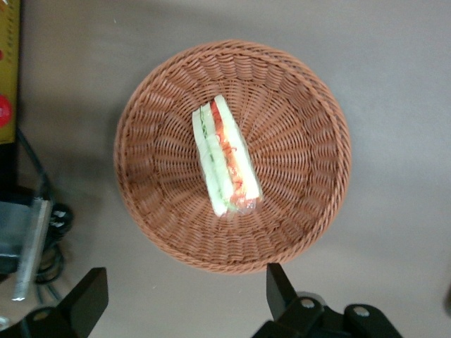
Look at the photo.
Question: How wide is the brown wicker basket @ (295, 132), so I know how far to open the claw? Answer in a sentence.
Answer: In reality, the brown wicker basket @ (295, 132) is 11.4 inches wide.

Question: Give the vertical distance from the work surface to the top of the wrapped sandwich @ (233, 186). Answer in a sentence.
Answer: The top of the wrapped sandwich @ (233, 186) is 5.1 inches above the work surface.

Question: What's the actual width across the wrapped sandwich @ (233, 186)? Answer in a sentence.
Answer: The estimated width of the wrapped sandwich @ (233, 186) is 2.1 inches.

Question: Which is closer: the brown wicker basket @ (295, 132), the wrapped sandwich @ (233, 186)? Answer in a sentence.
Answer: In the depth comparison of the brown wicker basket @ (295, 132) and the wrapped sandwich @ (233, 186), the closer one is the wrapped sandwich.

